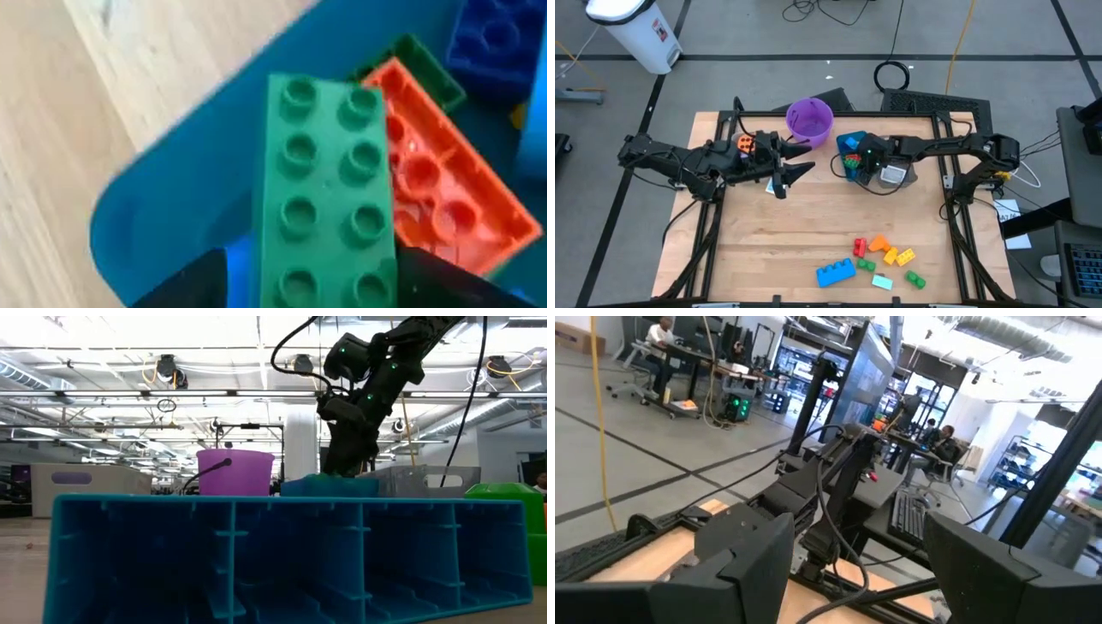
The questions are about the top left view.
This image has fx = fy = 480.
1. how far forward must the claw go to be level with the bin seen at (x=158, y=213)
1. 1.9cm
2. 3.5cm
2
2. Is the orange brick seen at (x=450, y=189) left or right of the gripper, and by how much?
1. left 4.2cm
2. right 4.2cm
2
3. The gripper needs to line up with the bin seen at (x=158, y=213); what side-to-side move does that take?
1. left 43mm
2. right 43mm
1
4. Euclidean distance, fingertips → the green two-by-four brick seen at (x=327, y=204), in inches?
0.6in
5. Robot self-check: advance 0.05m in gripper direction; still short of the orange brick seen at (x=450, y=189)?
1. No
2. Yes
1
